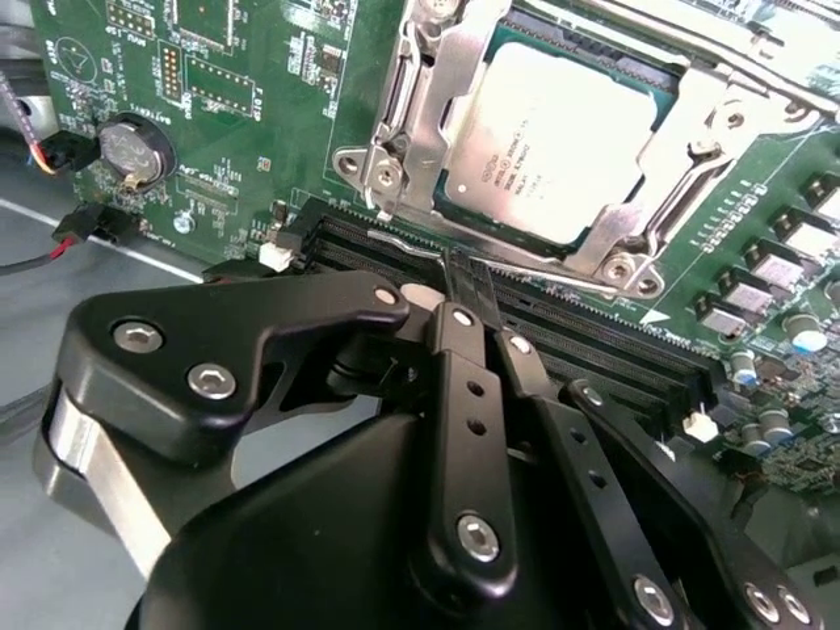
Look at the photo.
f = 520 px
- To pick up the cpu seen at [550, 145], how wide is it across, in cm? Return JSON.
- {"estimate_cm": 4.4}
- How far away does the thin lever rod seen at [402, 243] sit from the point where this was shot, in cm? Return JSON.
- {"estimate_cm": 15.9}
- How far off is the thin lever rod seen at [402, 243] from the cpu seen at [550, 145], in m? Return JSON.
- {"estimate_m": 0.055}
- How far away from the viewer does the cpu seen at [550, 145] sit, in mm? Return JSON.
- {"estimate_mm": 123}
